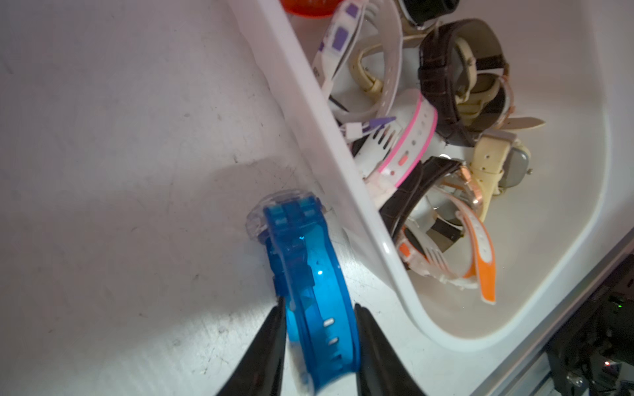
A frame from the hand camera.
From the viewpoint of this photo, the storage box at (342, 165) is 7.9 cm away.
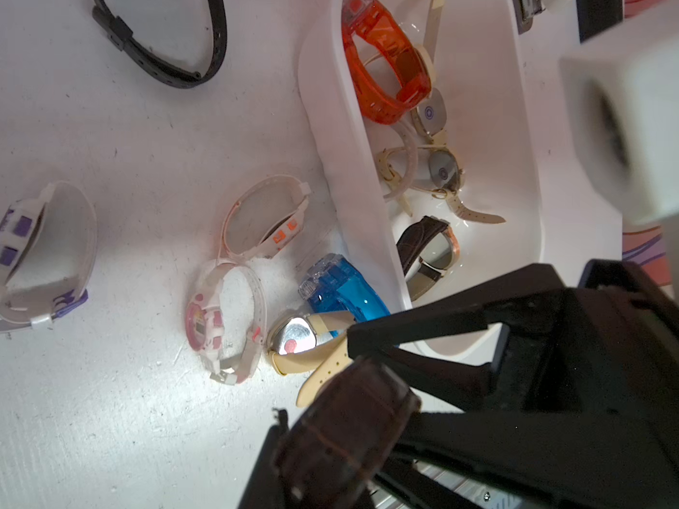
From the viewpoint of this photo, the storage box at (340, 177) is 22.1 cm away.
